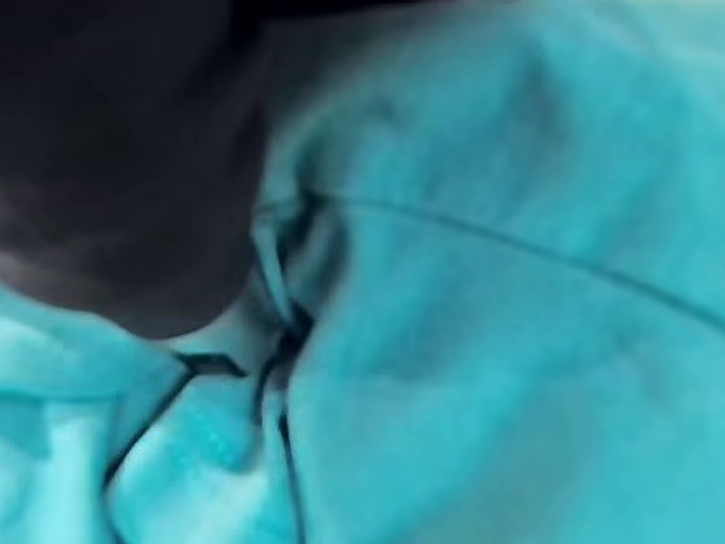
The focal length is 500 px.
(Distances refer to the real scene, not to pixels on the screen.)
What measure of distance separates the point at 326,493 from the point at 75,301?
4.6 centimetres

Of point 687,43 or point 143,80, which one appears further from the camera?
point 687,43

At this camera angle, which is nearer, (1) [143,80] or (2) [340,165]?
(1) [143,80]

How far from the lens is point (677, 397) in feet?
0.252

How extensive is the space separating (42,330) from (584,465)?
9.2 cm

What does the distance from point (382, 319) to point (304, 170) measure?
27mm

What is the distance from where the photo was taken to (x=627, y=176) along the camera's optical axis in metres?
0.083

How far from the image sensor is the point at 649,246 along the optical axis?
83mm

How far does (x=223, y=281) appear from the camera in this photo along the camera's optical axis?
7.7 cm

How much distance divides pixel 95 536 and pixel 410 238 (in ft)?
0.230

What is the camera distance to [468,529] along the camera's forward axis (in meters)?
0.073

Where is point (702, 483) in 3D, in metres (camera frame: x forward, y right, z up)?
(0.072, 0.045, -0.028)

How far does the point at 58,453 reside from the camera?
0.084 metres

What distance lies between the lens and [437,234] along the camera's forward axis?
8.2cm

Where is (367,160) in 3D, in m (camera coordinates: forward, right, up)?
(0.078, 0.001, 0.018)

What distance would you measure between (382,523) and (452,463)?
0.013 m

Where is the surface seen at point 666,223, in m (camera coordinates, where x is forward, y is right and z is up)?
(0.083, 0.047, 0.008)

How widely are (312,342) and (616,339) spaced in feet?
0.153

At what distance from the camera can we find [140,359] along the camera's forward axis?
0.291 feet

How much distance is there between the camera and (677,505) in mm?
71
